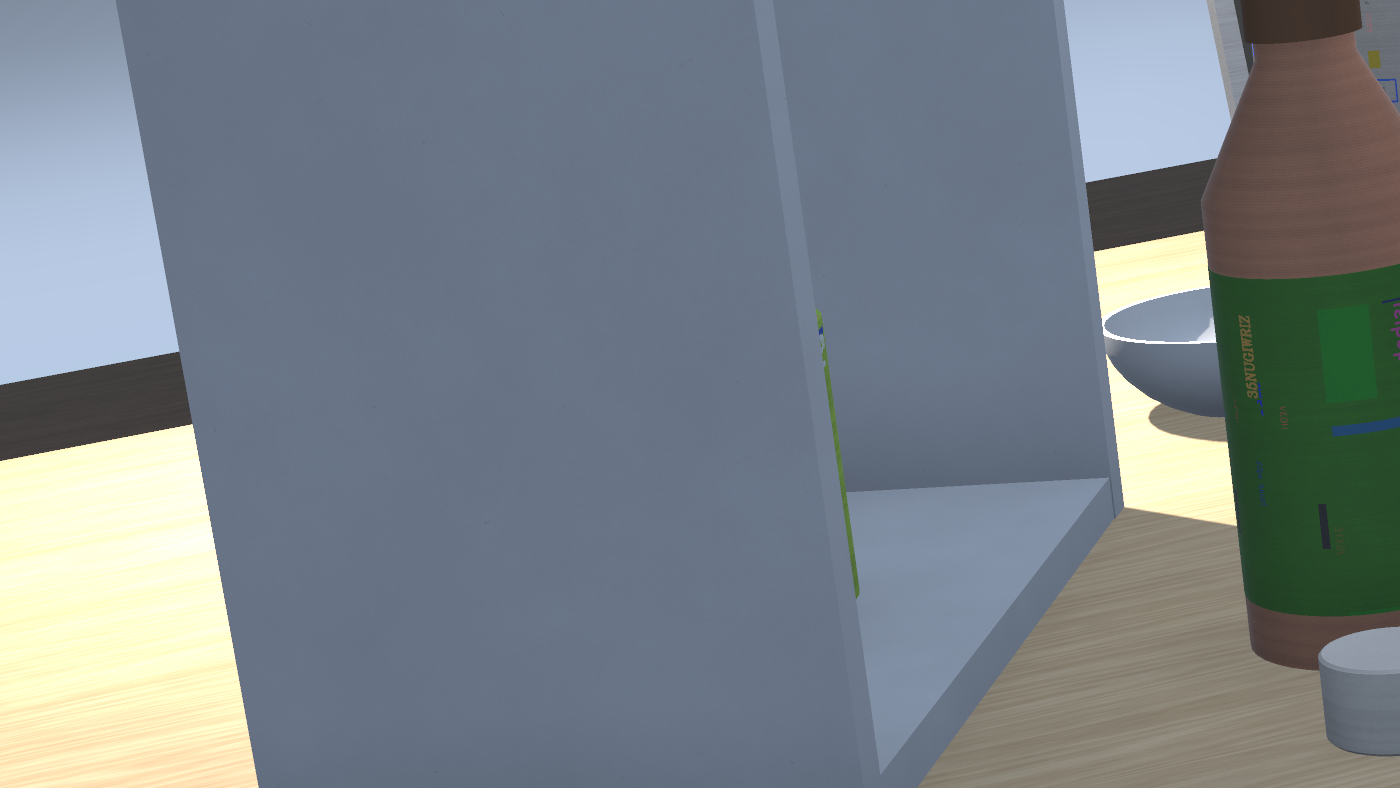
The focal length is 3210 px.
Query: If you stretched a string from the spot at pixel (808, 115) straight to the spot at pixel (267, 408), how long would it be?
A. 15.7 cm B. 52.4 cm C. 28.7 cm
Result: C. 28.7 cm
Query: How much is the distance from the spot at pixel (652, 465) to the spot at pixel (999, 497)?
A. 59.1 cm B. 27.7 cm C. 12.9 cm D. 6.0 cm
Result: B. 27.7 cm
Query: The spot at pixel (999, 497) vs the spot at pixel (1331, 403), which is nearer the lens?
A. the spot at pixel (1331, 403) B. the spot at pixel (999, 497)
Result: A. the spot at pixel (1331, 403)
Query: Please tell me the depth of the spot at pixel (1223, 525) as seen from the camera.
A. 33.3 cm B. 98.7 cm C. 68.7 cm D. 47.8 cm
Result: B. 98.7 cm
